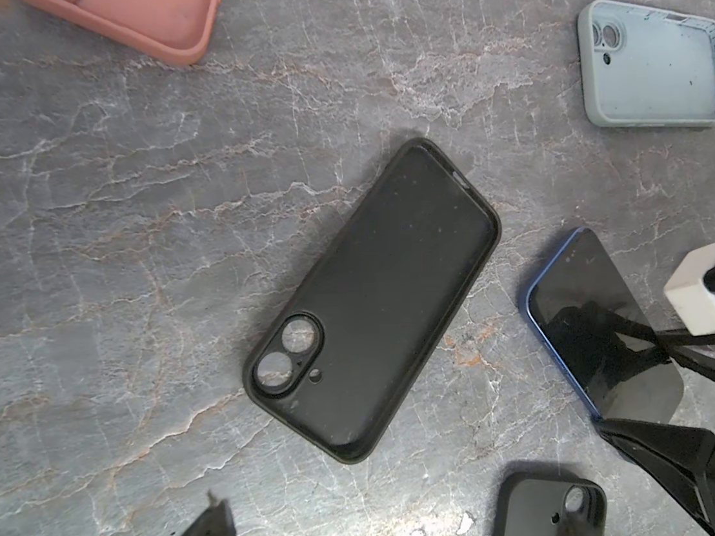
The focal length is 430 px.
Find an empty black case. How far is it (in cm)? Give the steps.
Pixel: (370, 302)
Edges: (292, 429), (467, 180)
Apparent size = √((467 - 292)² + (429 - 180)²) = 304 px
Actual size ≈ 15.5 cm
Depth = focal length × actual size / apparent size = 430 × 15.5 / 304 = 21.9 cm
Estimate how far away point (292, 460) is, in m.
0.204
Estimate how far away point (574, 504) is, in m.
0.272
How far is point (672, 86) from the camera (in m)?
0.320
